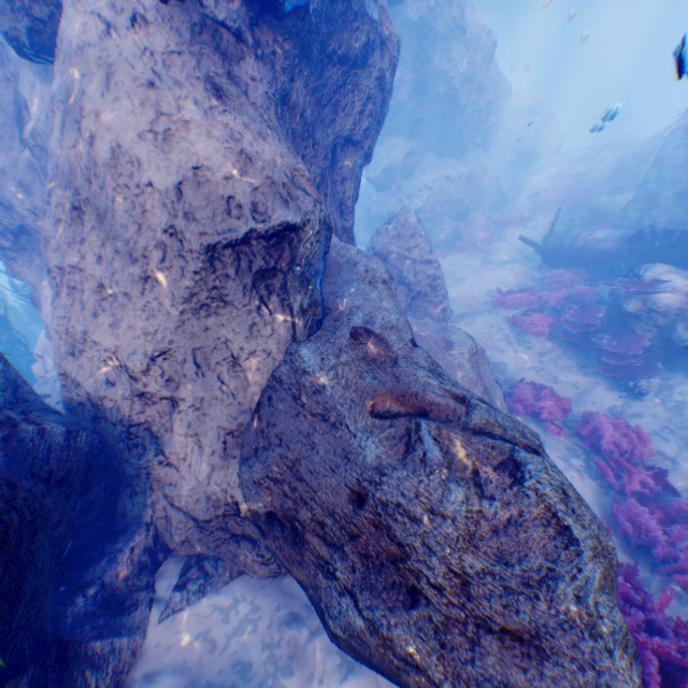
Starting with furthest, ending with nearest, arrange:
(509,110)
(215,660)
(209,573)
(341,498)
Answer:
(509,110), (209,573), (215,660), (341,498)

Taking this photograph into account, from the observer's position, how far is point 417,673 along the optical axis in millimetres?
2783

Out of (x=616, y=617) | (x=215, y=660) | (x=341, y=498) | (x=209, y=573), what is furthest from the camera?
(x=209, y=573)

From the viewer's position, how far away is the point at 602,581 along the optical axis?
2.55 m

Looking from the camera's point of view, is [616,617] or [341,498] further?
[341,498]

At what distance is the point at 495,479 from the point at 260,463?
2.54 m

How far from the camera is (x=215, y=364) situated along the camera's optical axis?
175 inches

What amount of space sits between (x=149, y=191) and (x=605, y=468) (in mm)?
8871

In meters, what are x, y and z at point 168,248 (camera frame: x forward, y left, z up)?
(4.17, 2.13, 1.15)

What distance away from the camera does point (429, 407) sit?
392cm

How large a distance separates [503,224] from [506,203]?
353 centimetres

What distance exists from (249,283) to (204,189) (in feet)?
3.99

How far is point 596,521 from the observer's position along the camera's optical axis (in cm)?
285

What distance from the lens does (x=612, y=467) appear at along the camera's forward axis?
6844 millimetres

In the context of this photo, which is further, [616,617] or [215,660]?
[215,660]

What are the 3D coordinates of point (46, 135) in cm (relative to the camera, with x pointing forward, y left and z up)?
(669, 578, 404)

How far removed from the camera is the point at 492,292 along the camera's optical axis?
14.1 meters

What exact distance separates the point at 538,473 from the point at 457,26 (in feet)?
66.5

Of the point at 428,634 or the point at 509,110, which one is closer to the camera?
the point at 428,634

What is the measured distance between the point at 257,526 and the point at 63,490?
218 centimetres

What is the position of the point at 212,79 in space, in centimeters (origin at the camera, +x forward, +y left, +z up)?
(459, 176, 354)

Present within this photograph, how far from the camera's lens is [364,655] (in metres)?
3.16

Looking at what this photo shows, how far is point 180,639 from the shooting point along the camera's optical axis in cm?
398
